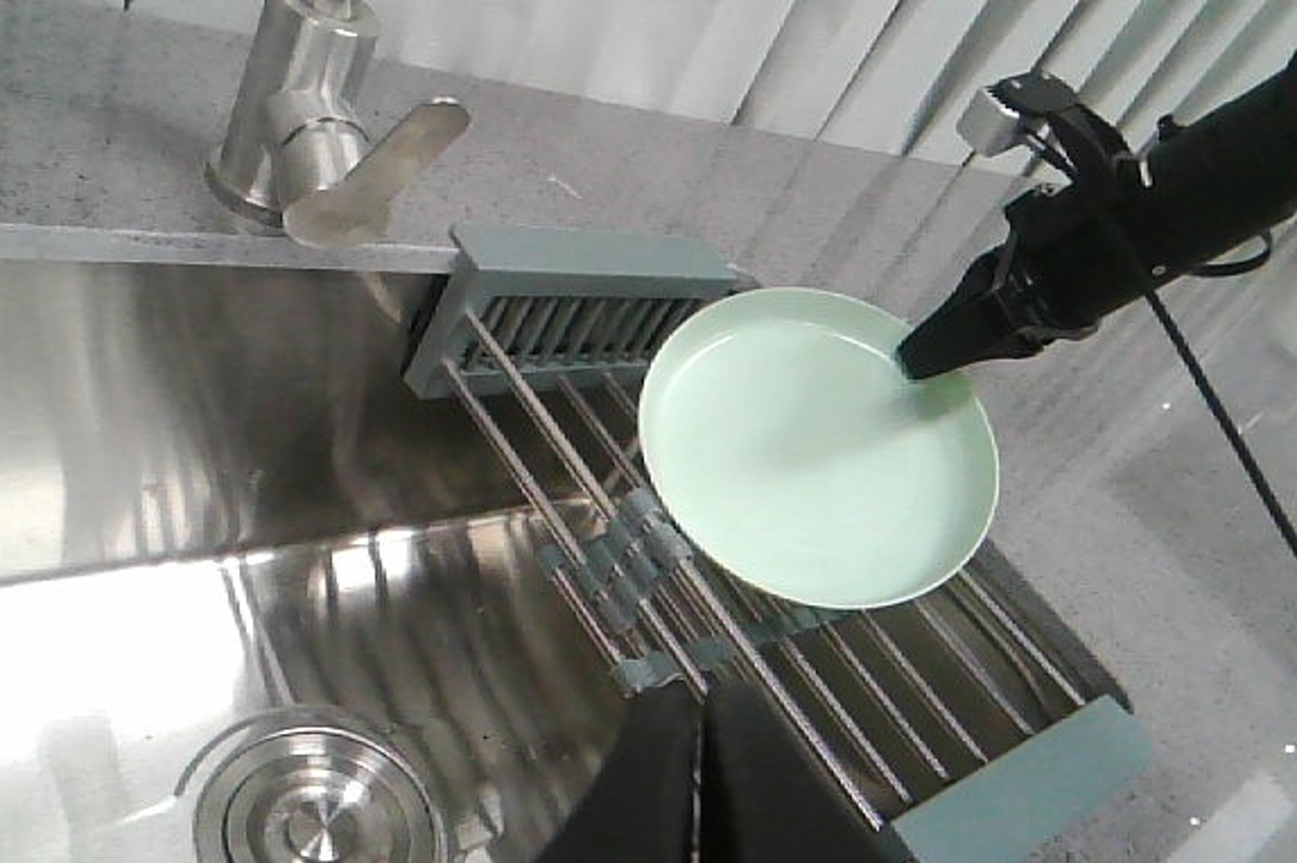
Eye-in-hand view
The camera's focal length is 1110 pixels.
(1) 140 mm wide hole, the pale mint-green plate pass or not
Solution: no
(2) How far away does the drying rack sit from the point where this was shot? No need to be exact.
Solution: Depth: 566 mm.
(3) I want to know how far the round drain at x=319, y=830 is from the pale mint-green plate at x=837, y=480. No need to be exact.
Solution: Best guess: 293 mm.
